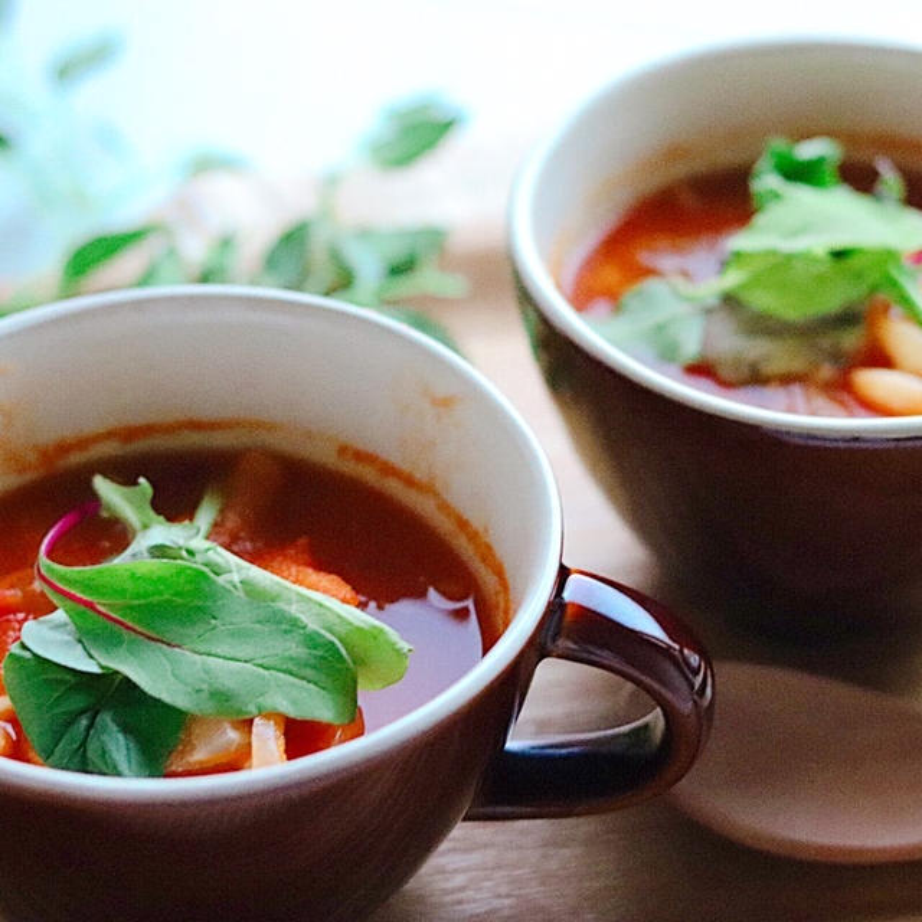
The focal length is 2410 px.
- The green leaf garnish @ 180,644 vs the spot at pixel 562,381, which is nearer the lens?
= green leaf garnish @ 180,644
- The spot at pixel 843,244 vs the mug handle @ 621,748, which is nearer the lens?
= mug handle @ 621,748
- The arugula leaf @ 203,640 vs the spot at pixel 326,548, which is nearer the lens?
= arugula leaf @ 203,640
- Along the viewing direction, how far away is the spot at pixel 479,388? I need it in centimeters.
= 40.4
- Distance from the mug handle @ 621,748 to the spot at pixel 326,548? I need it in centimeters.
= 6.8
